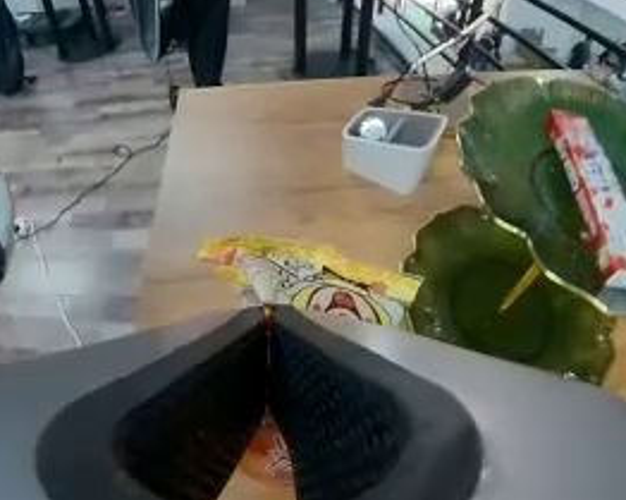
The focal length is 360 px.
Estimate how far from the lens the red-and-white bar at (603, 197) is.
A: 15.7 cm
B: 25.9 cm
A
I need to know: is the spot at pixel (519, 116) nearer the camera than the spot at pixel (22, 269) is?
A: Yes
B: No
A
Pick the nearer of the spot at pixel (285, 3) and the spot at pixel (94, 25).
A: the spot at pixel (94, 25)
B: the spot at pixel (285, 3)
A
what is distance of the spot at pixel (275, 175) to the camera
A: 133.2 cm
B: 51.1 cm
C: 82.5 cm
D: 215.0 cm
B
